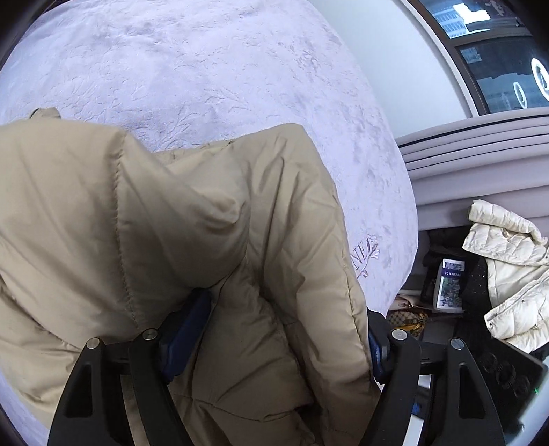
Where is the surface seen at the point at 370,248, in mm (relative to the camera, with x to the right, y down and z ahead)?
(165, 42, 346)

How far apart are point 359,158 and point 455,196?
61.7 centimetres

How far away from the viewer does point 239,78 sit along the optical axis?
0.709ft

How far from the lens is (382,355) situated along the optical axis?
0.061 meters

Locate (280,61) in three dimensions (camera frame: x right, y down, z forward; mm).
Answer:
(9, -284, 301)

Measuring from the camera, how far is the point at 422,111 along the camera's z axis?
2.219 ft

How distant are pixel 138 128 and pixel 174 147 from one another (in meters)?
0.040

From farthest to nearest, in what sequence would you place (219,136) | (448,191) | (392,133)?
(448,191), (392,133), (219,136)

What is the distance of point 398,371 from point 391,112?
1.055 meters

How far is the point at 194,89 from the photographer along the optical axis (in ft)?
0.598

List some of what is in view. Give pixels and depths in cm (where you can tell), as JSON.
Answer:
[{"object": "small box", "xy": [448, 281], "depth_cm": 59.4}, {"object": "lavender bedspread", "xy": [204, 65], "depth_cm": 19.0}, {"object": "beige puffer jacket", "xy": [169, 223]}, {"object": "patterned bag", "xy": [408, 318], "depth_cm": 68.6}, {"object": "cream puffer jacket", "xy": [508, 275]}]

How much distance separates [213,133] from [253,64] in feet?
0.472

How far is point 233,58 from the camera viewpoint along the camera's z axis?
0.710 ft

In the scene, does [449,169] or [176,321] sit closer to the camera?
[176,321]

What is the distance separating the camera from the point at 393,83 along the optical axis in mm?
739

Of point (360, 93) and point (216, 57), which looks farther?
point (360, 93)

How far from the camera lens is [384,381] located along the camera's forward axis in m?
0.053

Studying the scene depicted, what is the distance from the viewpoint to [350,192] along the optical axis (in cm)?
35.0
